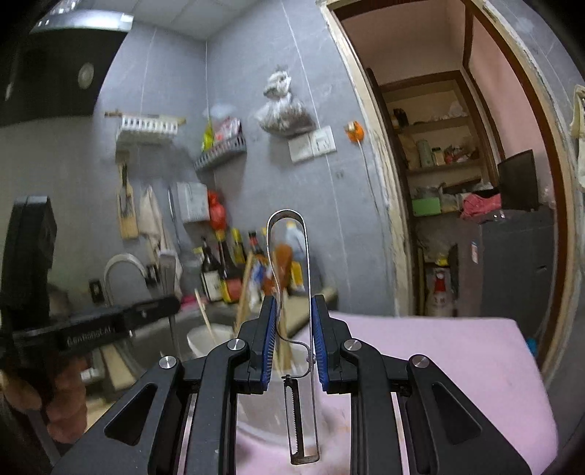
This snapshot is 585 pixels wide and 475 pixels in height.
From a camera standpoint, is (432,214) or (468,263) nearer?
(468,263)

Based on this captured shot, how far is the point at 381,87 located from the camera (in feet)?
4.977

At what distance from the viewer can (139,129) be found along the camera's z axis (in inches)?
23.69

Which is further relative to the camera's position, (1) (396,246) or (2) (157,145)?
(2) (157,145)

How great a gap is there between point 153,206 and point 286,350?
762 mm

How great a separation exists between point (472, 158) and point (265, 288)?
187.2 cm

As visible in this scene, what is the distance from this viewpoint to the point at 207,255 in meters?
0.834

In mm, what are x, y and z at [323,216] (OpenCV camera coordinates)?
(113, -94, 749)

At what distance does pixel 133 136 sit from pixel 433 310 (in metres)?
1.999

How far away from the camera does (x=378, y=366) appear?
65 millimetres

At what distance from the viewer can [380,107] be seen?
65.2cm

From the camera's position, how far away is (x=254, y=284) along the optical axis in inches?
29.15

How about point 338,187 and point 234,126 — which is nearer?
point 338,187

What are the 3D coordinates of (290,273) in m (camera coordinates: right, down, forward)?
(0.000, 0.095, 0.736)

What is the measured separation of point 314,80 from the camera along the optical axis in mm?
663

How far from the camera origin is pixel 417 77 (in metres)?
1.296

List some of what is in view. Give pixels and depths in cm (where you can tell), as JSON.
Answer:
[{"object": "basket", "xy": [199, 341], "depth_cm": 26.4}, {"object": "metal peeler", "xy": [298, 409]}]

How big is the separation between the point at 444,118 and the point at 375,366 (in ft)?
6.715
